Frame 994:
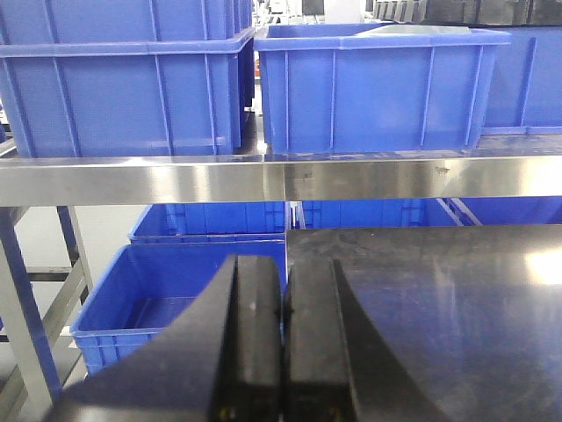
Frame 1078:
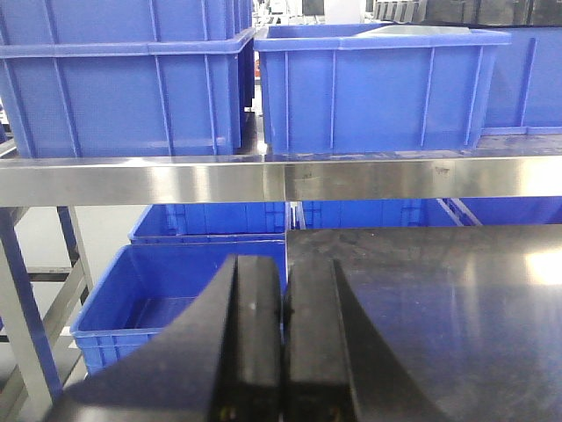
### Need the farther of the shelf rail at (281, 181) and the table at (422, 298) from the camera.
Out of the shelf rail at (281, 181) and the table at (422, 298), the one further from the camera is the shelf rail.

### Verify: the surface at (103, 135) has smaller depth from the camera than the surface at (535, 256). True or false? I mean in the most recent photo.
false

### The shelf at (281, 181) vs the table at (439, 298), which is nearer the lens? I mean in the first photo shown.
Of the table at (439, 298) and the shelf at (281, 181), the one nearer the lens is the table.

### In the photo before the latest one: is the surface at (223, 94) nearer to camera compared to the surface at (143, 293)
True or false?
true

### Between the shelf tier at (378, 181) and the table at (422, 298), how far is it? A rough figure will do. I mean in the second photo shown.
As the crow flies, the table at (422, 298) to the shelf tier at (378, 181) is 18 centimeters.

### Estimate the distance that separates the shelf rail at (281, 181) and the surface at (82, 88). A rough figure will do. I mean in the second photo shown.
A string stretched from the shelf rail at (281, 181) to the surface at (82, 88) would measure 30 centimeters.

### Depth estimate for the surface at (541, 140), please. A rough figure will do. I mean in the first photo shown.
The distance between the lens and the surface at (541, 140) is 68 centimeters.

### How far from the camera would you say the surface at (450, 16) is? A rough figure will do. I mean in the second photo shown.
Looking through the camera, the surface at (450, 16) is about 71 centimeters away.

